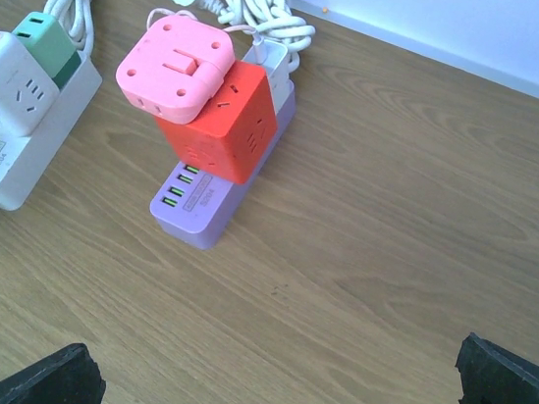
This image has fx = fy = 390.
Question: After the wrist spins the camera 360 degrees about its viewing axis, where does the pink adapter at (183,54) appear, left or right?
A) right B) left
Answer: B

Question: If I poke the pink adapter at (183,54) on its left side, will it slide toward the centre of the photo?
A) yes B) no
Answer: A

